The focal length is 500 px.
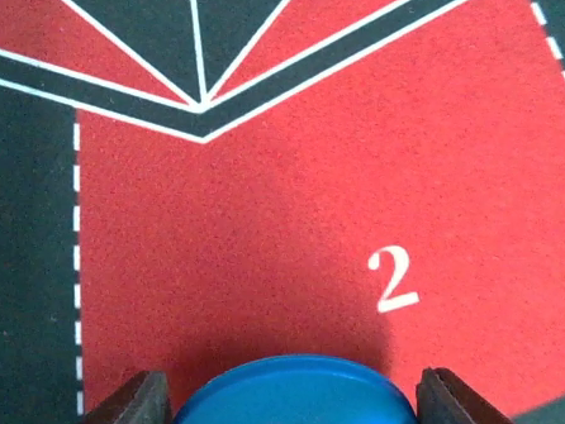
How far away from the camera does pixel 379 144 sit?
98mm

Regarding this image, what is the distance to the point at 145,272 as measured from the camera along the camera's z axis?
97 millimetres

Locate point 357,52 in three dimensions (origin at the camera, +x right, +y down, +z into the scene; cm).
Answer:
(1.4, -3.0, 9.4)

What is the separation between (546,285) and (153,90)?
0.091 metres

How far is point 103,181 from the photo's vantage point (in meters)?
0.093

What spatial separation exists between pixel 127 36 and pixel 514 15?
0.074 meters

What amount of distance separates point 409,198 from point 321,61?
0.032 m

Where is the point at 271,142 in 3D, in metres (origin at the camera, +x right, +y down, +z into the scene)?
(-0.002, -0.013, 0.095)

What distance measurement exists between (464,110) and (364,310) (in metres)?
0.045

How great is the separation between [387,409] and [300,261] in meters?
0.032

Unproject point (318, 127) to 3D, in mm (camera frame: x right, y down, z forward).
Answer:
(7, -16, 96)

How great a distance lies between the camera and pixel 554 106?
3.95 inches

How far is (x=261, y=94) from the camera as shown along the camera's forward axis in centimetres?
9.4

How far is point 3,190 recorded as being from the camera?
0.092m

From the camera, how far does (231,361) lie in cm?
10.2

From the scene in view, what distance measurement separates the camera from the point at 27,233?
0.306ft

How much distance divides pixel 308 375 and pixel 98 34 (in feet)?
0.232

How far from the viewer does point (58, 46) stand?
89 millimetres
